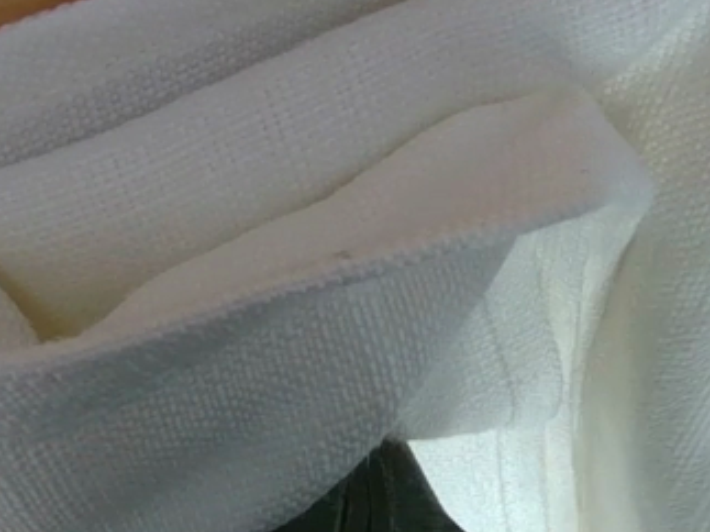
Operator: What's the distance from my viewpoint to pixel (73, 333)?
Robot: Looks like 3.7 in.
Operator: Pixel (170, 383) nearer to the lens than pixel (588, 319)?
Robot: yes
Operator: Pixel (412, 150) — depth?
Robot: Close to 3.9 in.
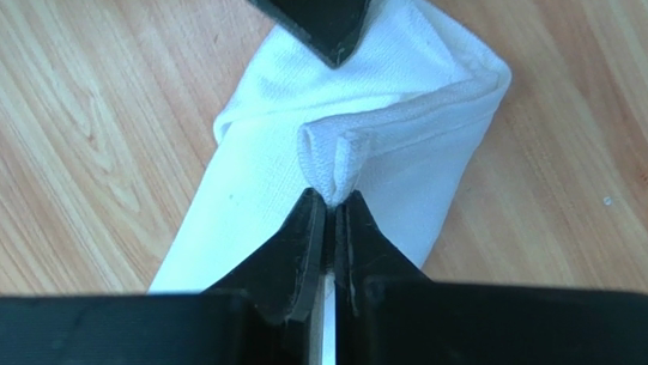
Operator: What's the distance from my viewpoint to pixel (80, 168)?
Robot: Looks like 8.5 in.
Operator: Pixel (289, 272) nearer to the lens than pixel (32, 37)?
Robot: yes
Operator: Pixel (617, 216) — depth?
Robot: Close to 7.8 in.
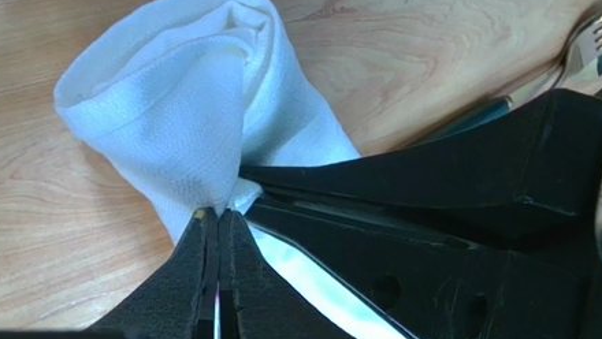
Operator: What's the distance from my viewpoint to pixel (140, 67)?
Robot: Looks like 5.3 in.
Operator: Pixel (43, 74) nearer to the lens than pixel (319, 37)?
Robot: yes
Operator: Pixel (6, 172) — depth?
Robot: Close to 6.4 in.
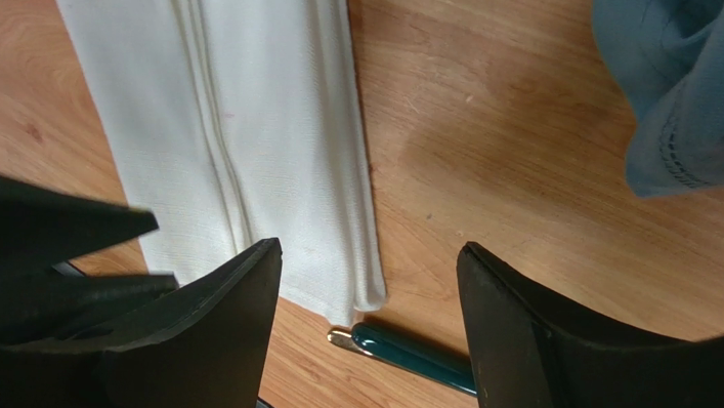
Operator: What's the distance from my viewpoint to pixel (50, 311)?
Robot: Looks like 5.7 in.
Operator: Pixel (115, 48) nearer to the lens than pixel (195, 294)?
Robot: no
Operator: Pixel (484, 168) — depth?
Robot: Close to 6.4 in.
